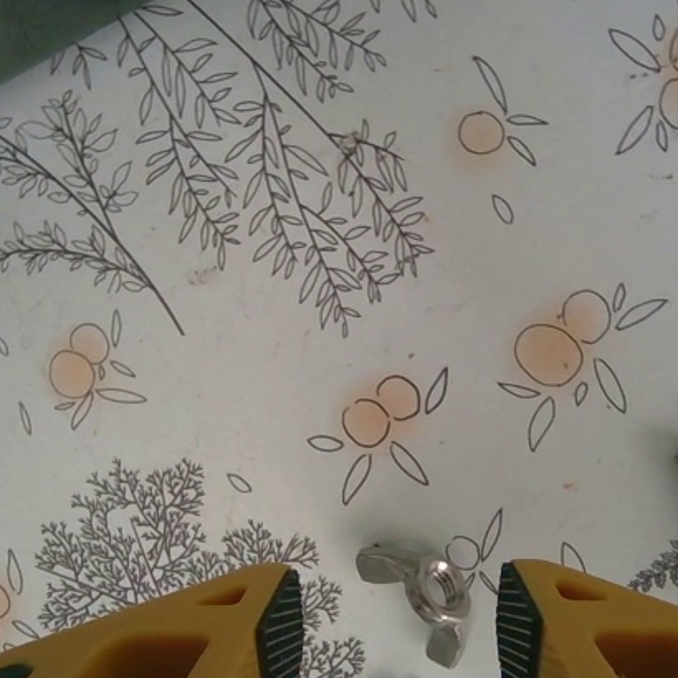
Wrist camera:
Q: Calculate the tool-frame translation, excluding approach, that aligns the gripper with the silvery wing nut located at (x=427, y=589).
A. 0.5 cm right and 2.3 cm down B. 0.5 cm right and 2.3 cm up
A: A
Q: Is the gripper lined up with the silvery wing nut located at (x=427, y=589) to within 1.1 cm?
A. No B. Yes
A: A
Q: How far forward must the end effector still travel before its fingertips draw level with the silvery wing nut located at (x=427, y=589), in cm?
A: 2.3 cm
